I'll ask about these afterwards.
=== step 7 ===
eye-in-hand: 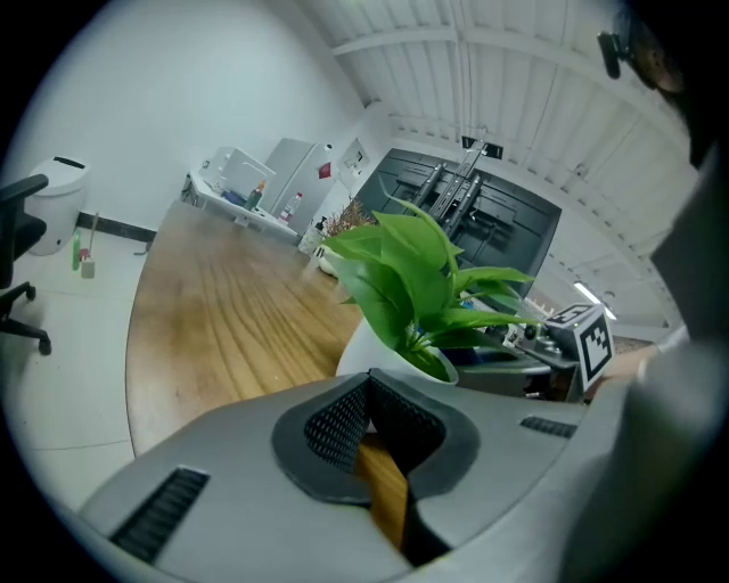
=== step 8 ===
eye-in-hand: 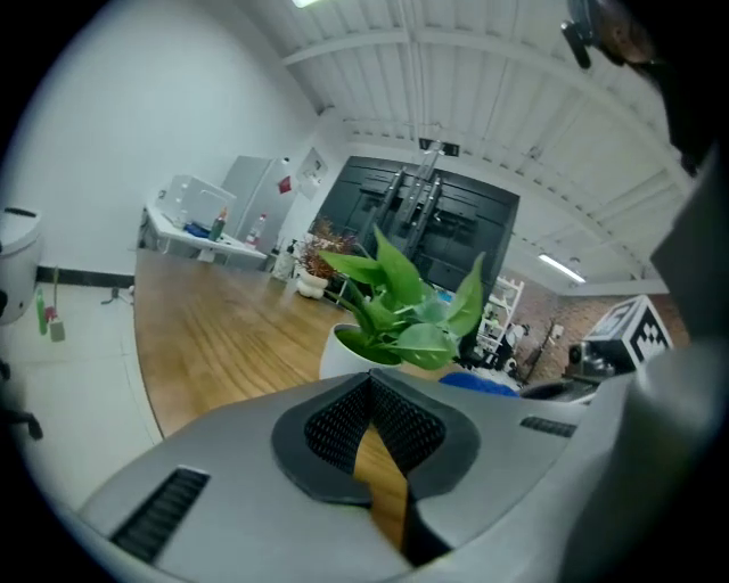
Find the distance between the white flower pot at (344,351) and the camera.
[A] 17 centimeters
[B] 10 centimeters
A

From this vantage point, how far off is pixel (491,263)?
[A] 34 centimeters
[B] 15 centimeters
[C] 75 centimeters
C

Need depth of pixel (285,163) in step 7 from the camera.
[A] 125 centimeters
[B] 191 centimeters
A

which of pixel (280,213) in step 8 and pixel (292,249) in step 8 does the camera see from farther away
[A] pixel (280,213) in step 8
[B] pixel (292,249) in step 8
A

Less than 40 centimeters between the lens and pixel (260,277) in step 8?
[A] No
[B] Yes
A

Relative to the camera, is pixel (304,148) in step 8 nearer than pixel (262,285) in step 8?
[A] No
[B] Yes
A

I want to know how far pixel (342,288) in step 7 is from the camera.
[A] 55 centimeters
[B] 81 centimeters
A

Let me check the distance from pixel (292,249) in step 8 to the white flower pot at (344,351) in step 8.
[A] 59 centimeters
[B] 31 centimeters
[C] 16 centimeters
A

